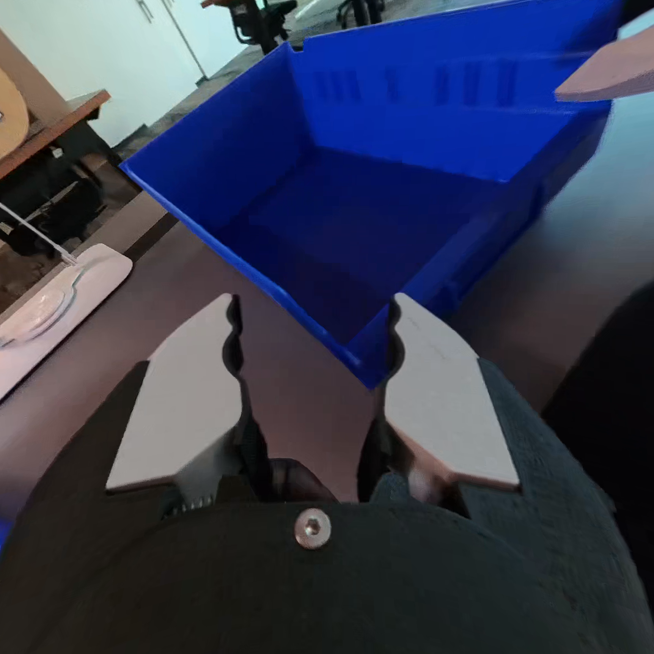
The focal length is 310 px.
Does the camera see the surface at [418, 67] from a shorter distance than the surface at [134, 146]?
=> yes
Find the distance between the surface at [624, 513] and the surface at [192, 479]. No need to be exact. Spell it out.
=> fourteen centimetres
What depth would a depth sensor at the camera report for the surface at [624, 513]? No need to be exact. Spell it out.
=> eleven centimetres
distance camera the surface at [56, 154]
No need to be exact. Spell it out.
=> one hundred twenty centimetres
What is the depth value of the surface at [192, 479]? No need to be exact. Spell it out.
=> six centimetres
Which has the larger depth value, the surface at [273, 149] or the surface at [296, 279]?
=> the surface at [273, 149]
